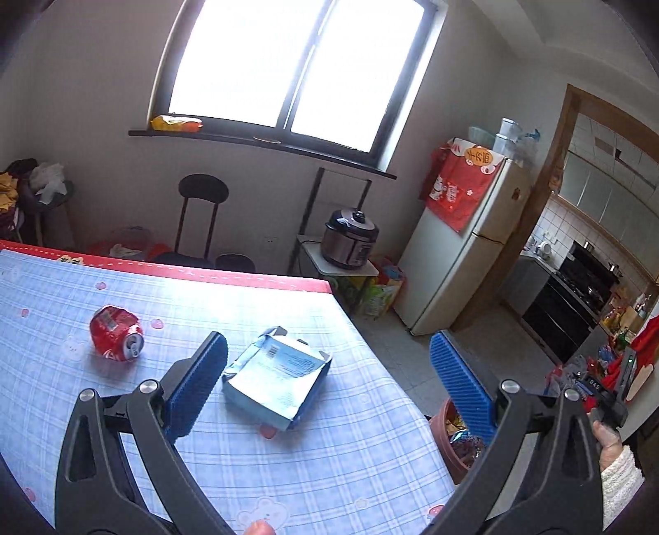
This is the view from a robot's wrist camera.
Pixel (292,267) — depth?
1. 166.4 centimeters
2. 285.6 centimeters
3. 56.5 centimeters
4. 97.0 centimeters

1. 166.4 centimeters

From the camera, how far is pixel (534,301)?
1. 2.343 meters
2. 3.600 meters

1. 2.343 meters

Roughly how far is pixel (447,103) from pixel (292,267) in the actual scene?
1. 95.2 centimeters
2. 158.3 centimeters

2. 158.3 centimeters

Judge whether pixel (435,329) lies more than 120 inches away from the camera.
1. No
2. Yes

1. No

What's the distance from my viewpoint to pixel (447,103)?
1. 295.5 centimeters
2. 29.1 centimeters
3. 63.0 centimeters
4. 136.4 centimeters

4. 136.4 centimeters

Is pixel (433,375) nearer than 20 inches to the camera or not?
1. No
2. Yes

1. No

